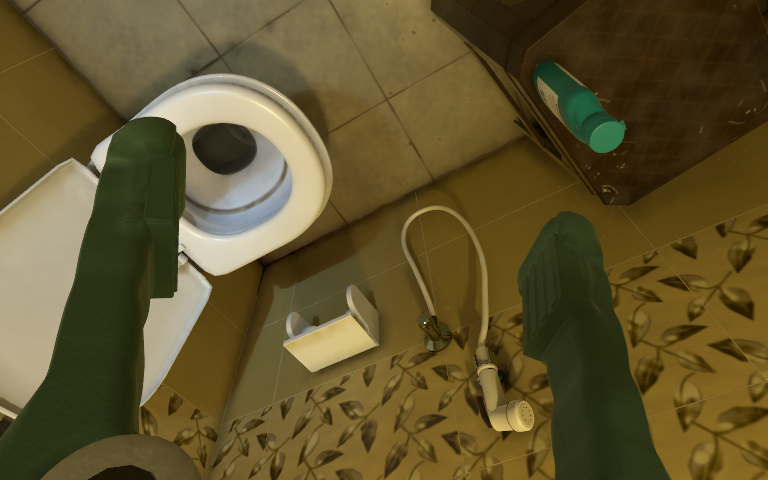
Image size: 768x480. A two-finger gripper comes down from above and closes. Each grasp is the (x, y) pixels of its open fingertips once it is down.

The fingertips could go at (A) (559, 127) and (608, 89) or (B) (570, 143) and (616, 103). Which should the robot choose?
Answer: B

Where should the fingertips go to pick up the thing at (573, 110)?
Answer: [[569, 137], [618, 107]]

